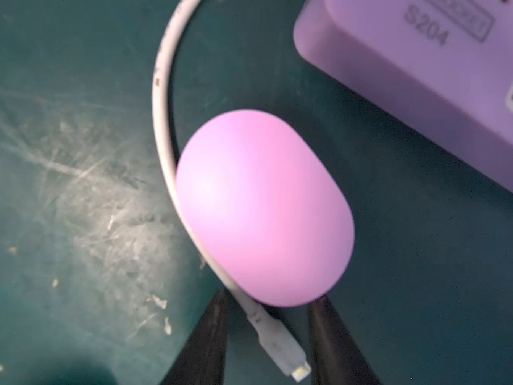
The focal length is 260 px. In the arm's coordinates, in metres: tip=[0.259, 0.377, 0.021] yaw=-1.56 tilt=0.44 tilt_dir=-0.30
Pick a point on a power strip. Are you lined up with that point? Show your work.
Power strip: at (473, 38)
Where the gripper would land: (262, 298)
Error right in the picture ≈ 0.058 m
Error up in the picture ≈ 0.085 m
Picture right, in the arm's axes = (cos(yaw), sin(yaw)) = (cos(-1.56), sin(-1.56)) = (0.011, -1.000)
Picture up, in the arm's axes = (-sin(yaw), cos(yaw)) = (1.000, 0.011)
Move = error right × picture right + error up × picture up = 0.058 × (0.011, -1.000) + 0.085 × (1.000, 0.011) = (0.086, -0.057) m
New position = tip + move = (0.259, 0.377) + (0.086, -0.057) = (0.345, 0.320) m
Length of the move = √(0.086² + (-0.057)²) = 0.103 m
Lined up (within 0.02 m)? 0.103 ≥ 0.02, so no
